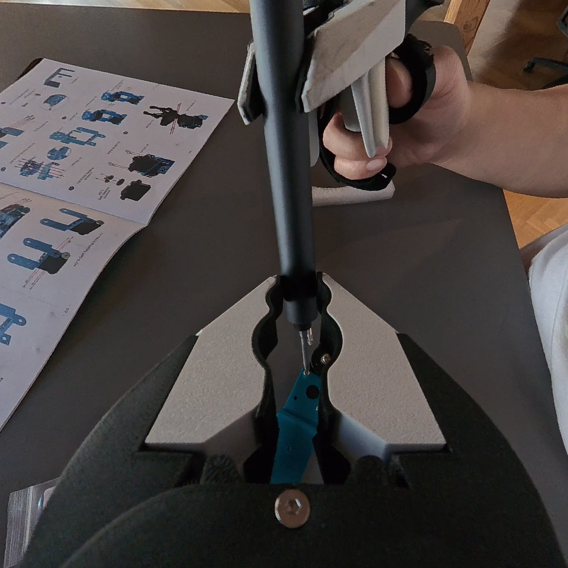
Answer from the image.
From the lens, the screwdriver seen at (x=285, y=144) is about 10.6 centimeters away.
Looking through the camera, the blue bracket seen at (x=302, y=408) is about 16.2 centimeters away.
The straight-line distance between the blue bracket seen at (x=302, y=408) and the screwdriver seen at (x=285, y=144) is 13.3 centimeters.
